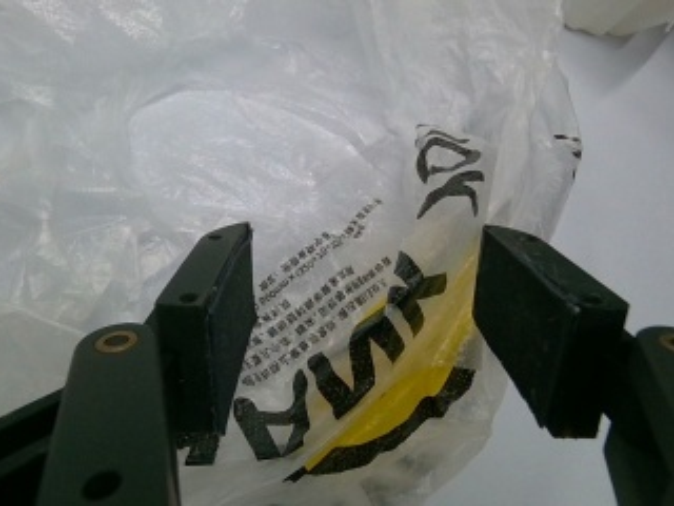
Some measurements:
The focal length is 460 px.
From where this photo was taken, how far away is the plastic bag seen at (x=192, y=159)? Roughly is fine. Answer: 17cm
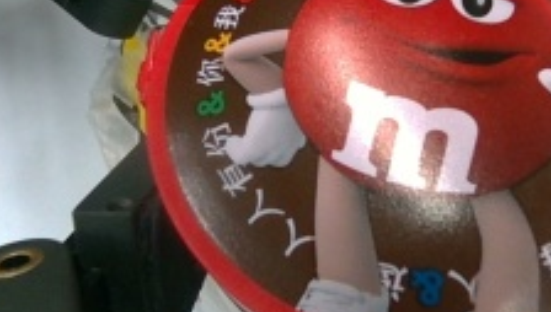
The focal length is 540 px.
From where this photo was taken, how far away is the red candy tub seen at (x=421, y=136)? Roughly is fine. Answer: 6cm
